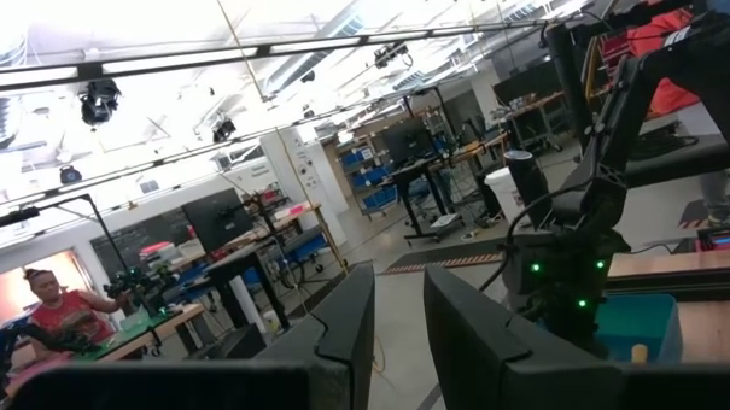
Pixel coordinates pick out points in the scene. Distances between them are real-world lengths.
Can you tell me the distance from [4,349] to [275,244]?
6.548 ft

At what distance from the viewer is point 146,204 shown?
186.52 inches

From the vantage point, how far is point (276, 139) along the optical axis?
542.9 cm

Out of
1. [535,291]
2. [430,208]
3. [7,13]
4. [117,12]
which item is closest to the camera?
[535,291]

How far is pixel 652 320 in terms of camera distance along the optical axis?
572 millimetres

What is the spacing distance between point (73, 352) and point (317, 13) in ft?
12.400

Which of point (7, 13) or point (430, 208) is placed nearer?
point (7, 13)

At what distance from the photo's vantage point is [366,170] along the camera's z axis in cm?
580.8

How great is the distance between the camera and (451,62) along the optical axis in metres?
5.471

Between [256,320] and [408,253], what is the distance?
1919mm

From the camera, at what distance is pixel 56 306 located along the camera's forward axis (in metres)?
3.087

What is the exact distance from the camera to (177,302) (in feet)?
9.975

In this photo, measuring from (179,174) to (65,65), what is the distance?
2.756 meters

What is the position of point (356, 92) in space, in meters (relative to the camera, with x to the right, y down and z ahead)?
(-0.119, -1.593, 5.553)

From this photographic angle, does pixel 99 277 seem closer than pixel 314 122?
Yes

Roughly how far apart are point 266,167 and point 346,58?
1.877 m

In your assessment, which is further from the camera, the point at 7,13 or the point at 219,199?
the point at 219,199

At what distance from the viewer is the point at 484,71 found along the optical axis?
541.6 cm

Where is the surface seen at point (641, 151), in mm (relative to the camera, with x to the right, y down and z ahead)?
(701, -136, 986)

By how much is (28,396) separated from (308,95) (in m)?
5.702

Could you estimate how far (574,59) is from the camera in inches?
40.51

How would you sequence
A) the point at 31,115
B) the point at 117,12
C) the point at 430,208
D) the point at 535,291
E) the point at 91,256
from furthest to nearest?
the point at 430,208 → the point at 91,256 → the point at 31,115 → the point at 117,12 → the point at 535,291

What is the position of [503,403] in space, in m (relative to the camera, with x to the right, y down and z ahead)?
(0.023, 0.033, 0.063)
